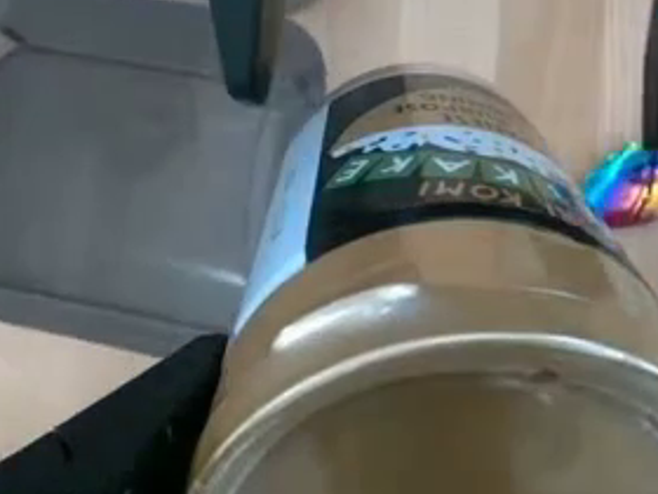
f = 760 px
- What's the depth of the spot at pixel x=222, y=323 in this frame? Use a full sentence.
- Judging by eye, the spot at pixel x=222, y=323 is 358 mm from the camera.
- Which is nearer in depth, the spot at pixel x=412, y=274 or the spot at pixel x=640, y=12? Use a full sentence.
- Between the spot at pixel x=412, y=274 and the spot at pixel x=640, y=12, the one closer to the camera is the spot at pixel x=412, y=274.
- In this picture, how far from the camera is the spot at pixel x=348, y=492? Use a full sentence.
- From where the picture was taken, the spot at pixel x=348, y=492 is about 64 mm away.
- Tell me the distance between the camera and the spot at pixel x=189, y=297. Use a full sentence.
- From the viewpoint of this photo, the spot at pixel x=189, y=297 is 361 mm away.
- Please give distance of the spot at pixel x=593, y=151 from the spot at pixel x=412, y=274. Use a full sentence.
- As the crow flies, the spot at pixel x=593, y=151 to the spot at pixel x=412, y=274 is 296 mm.
